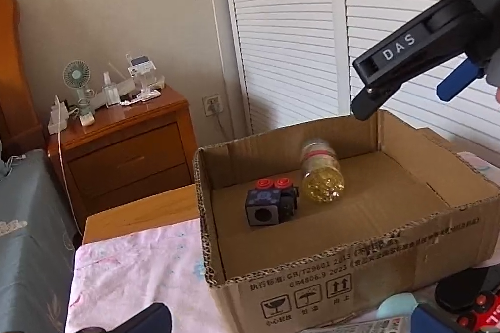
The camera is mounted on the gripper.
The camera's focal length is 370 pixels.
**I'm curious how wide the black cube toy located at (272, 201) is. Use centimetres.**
5.3 cm

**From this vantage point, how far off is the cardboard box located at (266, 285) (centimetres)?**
24.0 cm

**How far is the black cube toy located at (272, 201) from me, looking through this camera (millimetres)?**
365 mm

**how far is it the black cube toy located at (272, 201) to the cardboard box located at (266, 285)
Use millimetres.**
140 mm

